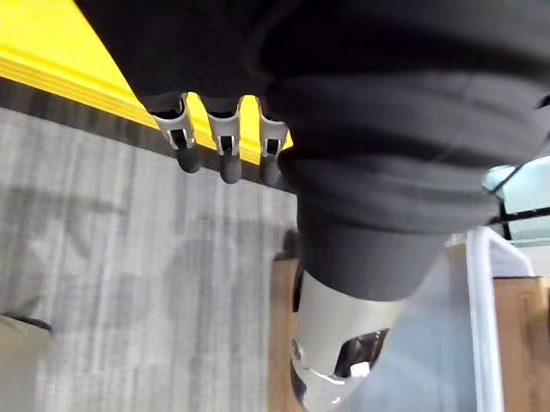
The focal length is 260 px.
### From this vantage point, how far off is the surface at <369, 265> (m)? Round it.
0.07 m

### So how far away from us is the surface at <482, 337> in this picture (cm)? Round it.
36 cm

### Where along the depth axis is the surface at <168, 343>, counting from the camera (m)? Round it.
0.54 m

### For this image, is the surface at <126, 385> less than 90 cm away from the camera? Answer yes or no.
yes

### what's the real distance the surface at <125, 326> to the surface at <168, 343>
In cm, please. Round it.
9 cm

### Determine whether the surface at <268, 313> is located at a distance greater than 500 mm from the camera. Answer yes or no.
yes

